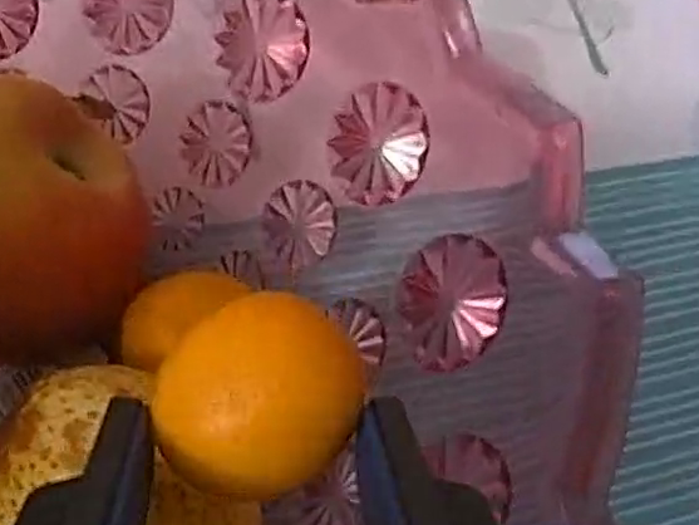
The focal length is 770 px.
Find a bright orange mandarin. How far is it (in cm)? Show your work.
Position in the image: (257, 395)
Edge pixels: (187, 483), (329, 315)
Size in pixels = sqrt((329 - 187)^2 + (483 - 315)^2) = 220 px
Physical size: about 3.4 cm
Distance = focal length * physical size / size in pixels = 770 * 3.4 / 220 = 11.9 cm
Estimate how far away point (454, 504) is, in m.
0.091
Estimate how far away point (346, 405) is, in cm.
11.3
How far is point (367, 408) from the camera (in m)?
0.113
